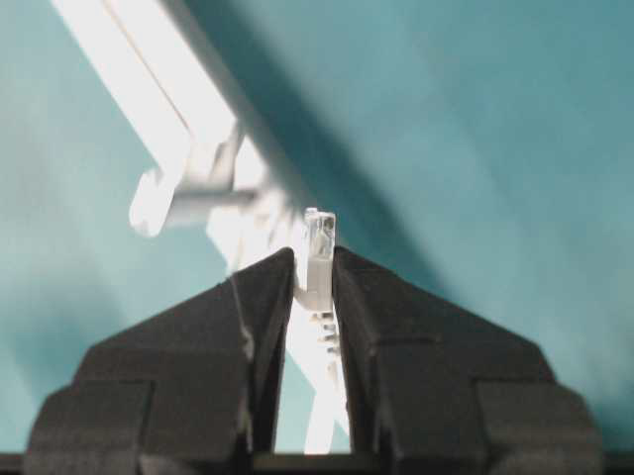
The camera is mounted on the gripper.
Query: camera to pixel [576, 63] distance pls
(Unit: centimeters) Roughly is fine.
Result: It's about 21 centimetres away.
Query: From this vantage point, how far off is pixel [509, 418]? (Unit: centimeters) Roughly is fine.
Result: About 7 centimetres.
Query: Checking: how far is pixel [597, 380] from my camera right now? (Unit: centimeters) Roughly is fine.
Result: About 22 centimetres.
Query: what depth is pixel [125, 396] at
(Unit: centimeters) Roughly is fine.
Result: Maybe 7 centimetres.
